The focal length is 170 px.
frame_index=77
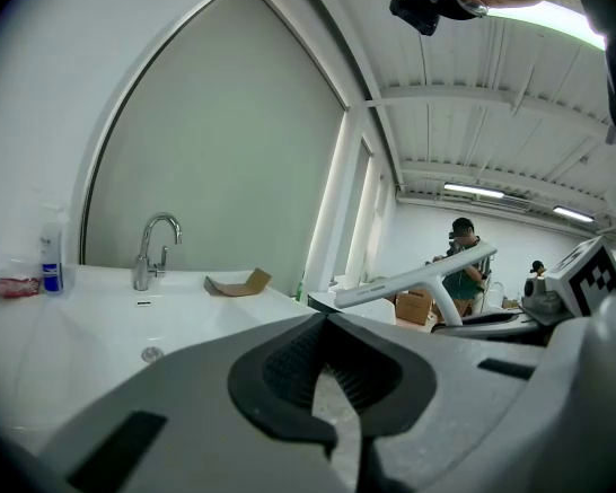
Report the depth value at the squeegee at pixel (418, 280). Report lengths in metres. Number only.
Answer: 0.18
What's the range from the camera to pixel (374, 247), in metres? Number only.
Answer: 3.03
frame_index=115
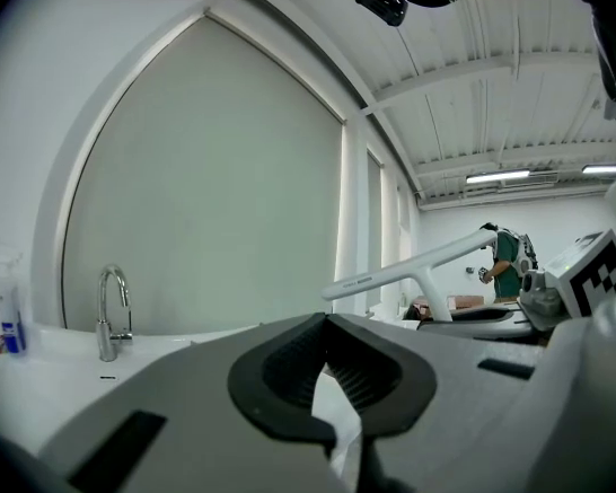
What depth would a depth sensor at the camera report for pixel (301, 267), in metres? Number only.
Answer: 1.12
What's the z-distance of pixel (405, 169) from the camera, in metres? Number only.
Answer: 2.60
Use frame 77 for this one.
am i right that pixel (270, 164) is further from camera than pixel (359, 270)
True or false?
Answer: False
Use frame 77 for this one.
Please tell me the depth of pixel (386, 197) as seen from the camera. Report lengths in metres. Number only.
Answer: 2.95
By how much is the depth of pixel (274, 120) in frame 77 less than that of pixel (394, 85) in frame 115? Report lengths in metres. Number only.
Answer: 0.19
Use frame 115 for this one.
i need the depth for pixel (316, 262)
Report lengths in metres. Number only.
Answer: 1.23
